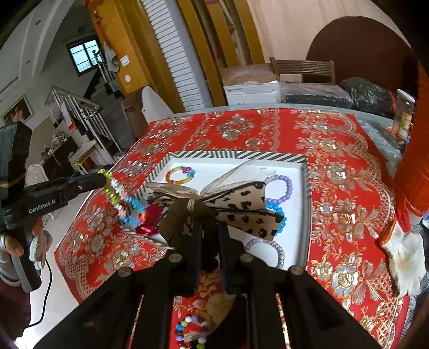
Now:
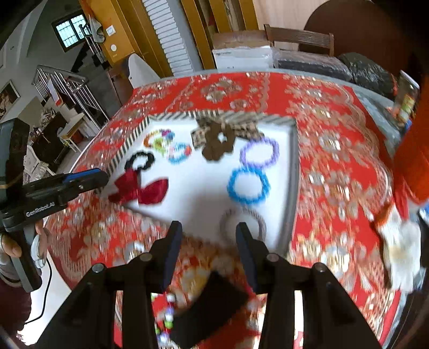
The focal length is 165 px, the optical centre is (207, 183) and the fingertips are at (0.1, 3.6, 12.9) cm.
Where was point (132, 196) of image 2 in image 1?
[158, 229]
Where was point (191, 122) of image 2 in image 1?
[210, 161]
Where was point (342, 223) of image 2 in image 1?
[350, 244]
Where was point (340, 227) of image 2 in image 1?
[349, 249]
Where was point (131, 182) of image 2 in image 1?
[156, 216]
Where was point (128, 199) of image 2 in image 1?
[154, 232]
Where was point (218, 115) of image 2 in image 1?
[235, 154]
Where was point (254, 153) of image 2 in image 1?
[270, 191]
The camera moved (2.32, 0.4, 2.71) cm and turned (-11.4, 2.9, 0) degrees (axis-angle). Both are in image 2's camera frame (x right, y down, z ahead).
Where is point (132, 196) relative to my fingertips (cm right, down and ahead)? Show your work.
In image 1: (158, 229)
Lens distortion: too large to triangulate
Depth ~ 24.7 cm
Right of the camera ~ -12.0 cm
Down from the camera ~ 2.0 cm
Offset = (right, down, depth) - fingertips = (-12.0, 2.0, 24.7) - (0.1, 3.6, 12.9) = (-12.1, -1.6, 11.8) cm
Between the fingers? no
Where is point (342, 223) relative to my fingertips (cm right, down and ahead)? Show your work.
In image 1: (350, 244)
Lens distortion: too large to triangulate
Depth ~ 16.3 cm
Right of the camera ~ 18.5 cm
Down from the camera ~ 5.4 cm
Offset = (right, down, depth) - fingertips = (18.5, 5.4, 16.3) - (0.1, 3.6, 12.9) = (18.4, 1.8, 3.4) cm
Between the fingers? no
